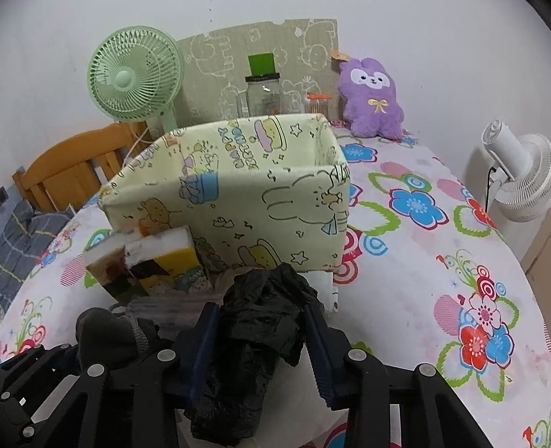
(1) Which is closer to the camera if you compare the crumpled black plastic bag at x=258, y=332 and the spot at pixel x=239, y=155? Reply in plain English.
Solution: Going with the crumpled black plastic bag at x=258, y=332.
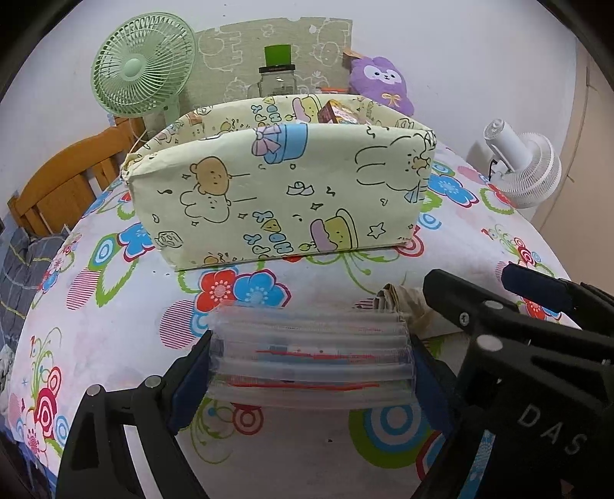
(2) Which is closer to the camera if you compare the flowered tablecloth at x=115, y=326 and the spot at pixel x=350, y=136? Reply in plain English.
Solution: Going with the spot at pixel x=350, y=136.
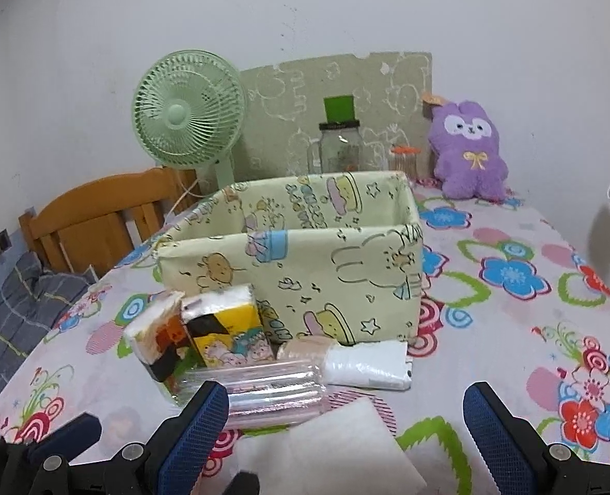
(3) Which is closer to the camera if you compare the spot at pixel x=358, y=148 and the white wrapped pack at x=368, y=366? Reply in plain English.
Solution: Going with the white wrapped pack at x=368, y=366.
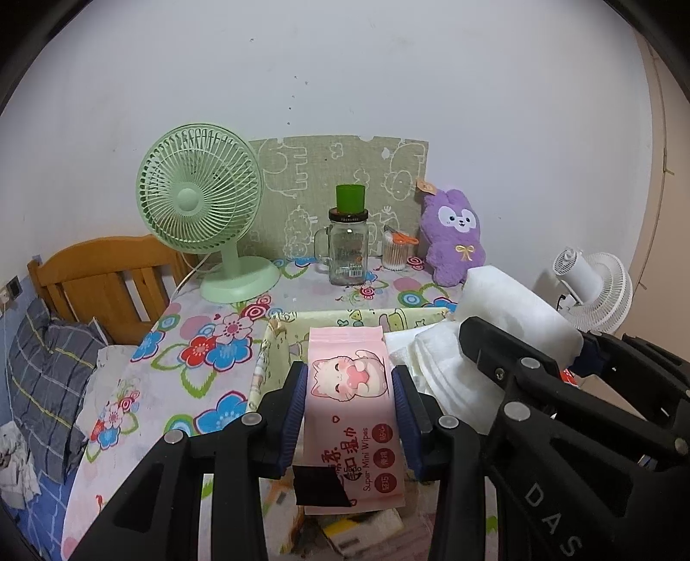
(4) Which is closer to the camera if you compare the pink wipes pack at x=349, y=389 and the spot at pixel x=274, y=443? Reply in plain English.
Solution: Going with the spot at pixel x=274, y=443.
